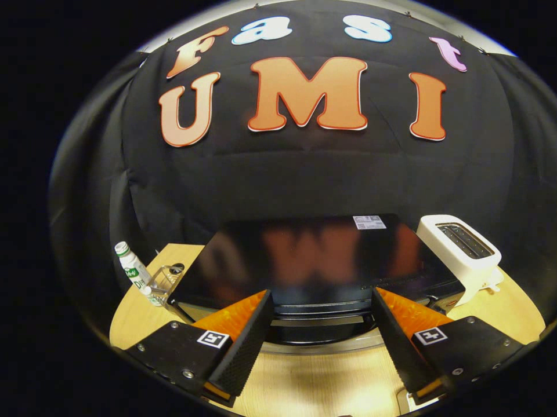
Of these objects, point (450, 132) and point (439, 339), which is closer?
point (439, 339)

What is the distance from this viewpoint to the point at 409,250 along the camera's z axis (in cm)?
18.2

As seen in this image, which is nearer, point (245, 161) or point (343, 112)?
point (343, 112)

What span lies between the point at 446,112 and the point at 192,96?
87.4cm

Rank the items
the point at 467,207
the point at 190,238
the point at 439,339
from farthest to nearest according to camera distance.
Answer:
the point at 190,238, the point at 467,207, the point at 439,339

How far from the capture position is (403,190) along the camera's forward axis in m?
0.512

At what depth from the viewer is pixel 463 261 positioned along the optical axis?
17.1 cm

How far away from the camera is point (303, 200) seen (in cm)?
58.4

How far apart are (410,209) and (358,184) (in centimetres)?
22.3

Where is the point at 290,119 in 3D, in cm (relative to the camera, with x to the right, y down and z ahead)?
(2.1, -29.3, 48.8)

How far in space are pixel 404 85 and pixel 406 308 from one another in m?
0.670

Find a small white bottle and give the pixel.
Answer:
(131, 267)

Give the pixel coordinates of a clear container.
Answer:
(163, 281)

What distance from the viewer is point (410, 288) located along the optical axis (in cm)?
12.9

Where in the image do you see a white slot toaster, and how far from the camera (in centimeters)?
(459, 248), 19.6 centimeters

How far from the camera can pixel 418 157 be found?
1.509ft

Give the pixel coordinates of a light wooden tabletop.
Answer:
[314,376]

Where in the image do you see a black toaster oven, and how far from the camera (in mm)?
(314,261), 196 mm

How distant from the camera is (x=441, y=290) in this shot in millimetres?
112

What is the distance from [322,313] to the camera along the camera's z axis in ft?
0.420

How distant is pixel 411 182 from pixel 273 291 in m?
0.575

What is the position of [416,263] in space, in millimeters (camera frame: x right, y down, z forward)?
(147, 69, 159)

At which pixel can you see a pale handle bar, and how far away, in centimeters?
(320, 319), 12.5 centimeters
